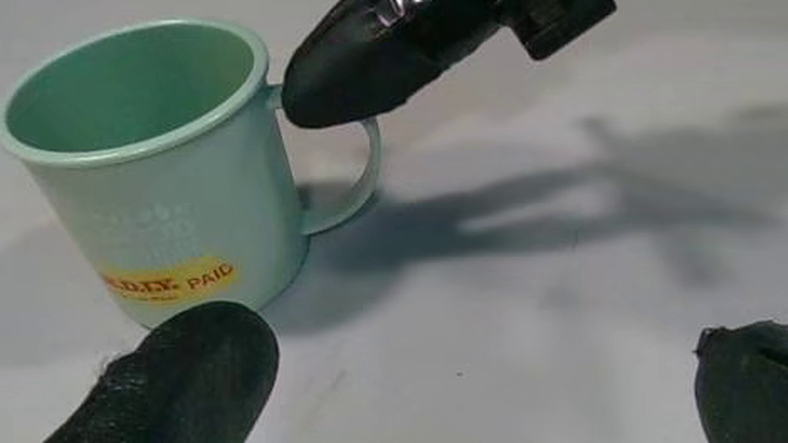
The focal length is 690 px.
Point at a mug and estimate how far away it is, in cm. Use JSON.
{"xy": [157, 166], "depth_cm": 19.6}
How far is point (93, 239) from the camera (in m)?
0.217
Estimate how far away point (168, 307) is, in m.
0.240
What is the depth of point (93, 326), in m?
0.254
